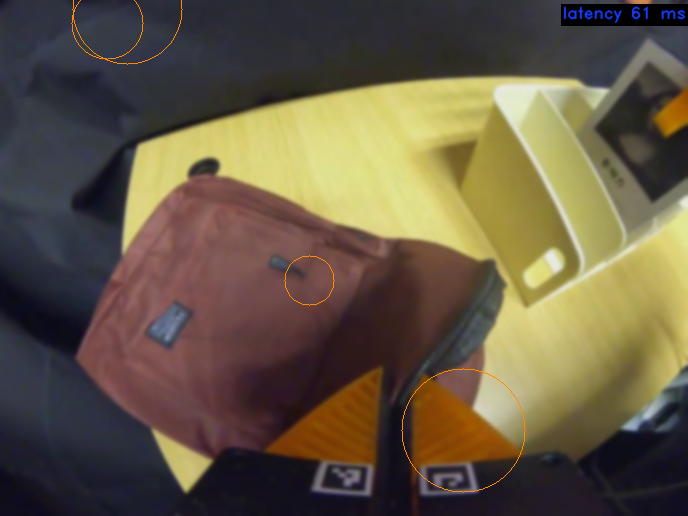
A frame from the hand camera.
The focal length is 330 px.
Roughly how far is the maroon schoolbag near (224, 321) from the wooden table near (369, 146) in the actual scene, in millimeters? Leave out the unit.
390
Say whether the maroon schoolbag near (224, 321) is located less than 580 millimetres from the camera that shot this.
Yep
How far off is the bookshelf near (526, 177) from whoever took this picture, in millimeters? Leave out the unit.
305
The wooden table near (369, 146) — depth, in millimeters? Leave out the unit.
518
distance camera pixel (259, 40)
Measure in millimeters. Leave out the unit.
384
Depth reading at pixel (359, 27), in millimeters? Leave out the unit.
402
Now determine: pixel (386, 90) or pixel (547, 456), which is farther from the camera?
pixel (386, 90)
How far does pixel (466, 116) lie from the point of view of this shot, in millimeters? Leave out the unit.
558
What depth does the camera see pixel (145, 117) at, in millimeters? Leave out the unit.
453
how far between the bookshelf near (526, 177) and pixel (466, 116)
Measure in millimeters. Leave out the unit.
338
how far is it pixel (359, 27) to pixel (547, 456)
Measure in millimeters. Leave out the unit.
591
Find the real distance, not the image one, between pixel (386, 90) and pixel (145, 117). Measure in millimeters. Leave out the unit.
478
